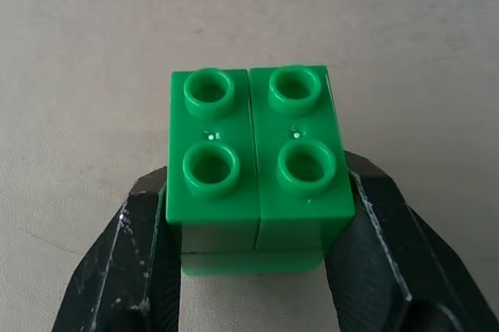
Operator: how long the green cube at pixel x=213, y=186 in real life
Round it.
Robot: 4 cm.
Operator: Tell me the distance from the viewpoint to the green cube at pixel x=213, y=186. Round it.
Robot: 7 cm.
